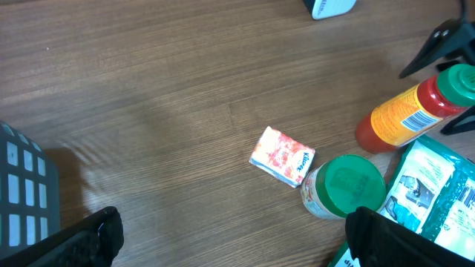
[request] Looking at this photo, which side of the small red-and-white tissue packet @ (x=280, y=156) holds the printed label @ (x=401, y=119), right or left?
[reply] right
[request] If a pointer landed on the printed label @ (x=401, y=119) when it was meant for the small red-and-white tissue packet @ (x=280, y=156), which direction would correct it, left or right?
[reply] left
